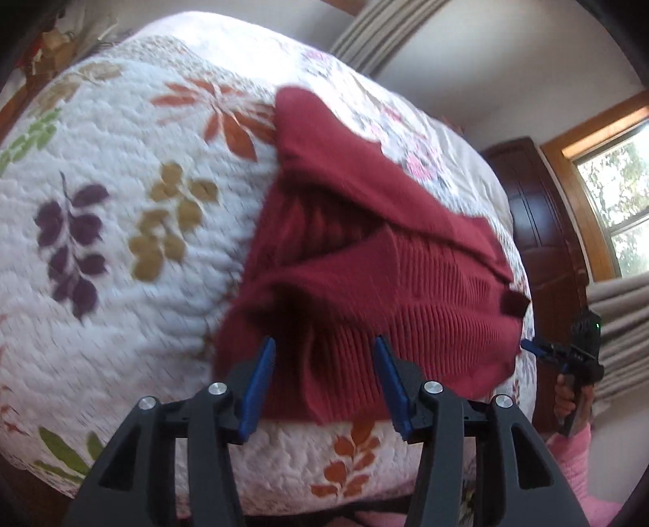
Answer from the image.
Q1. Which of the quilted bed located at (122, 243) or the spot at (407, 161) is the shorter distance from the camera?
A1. The quilted bed located at (122, 243)

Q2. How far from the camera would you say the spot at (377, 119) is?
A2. ~79 cm

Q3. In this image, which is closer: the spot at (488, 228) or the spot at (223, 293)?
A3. The spot at (223, 293)

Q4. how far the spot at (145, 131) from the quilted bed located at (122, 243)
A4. ~10 cm

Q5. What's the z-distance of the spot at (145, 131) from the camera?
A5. ~14 cm

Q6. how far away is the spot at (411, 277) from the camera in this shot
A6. ~23 cm

